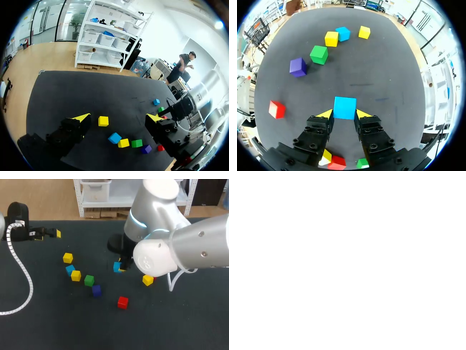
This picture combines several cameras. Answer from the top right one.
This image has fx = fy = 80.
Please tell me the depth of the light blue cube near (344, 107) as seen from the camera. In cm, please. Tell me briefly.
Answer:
10.0 cm, roughly.
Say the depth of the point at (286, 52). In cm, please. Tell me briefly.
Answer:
The point at (286, 52) sits about 16.3 cm away.
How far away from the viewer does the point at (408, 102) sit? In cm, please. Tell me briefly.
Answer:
16.7 cm, roughly.
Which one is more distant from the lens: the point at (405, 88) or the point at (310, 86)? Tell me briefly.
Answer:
Probably the point at (405, 88).
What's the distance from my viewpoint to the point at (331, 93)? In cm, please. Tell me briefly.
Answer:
Somewhere near 15.0 cm.
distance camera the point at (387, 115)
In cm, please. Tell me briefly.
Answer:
About 15.0 cm.
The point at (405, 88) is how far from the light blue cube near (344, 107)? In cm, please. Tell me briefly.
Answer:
It comes to 19.4 cm.
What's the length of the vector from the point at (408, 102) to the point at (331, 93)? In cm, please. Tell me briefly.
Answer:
I'd say 22.1 cm.
